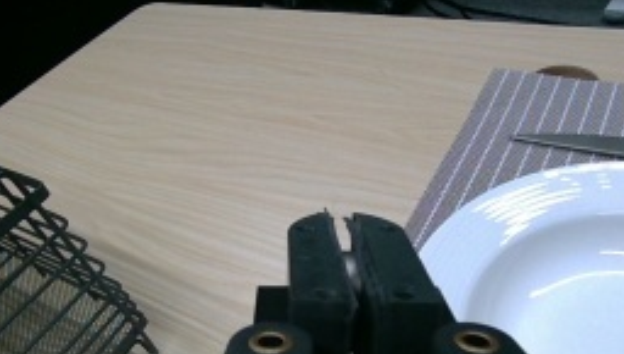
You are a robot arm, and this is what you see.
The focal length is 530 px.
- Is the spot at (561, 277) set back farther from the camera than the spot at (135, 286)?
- no
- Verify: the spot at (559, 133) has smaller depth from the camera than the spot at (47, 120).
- yes
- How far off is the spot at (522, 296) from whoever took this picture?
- about 268 mm
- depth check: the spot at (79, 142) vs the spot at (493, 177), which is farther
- the spot at (79, 142)
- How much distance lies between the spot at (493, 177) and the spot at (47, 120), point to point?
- about 443 mm
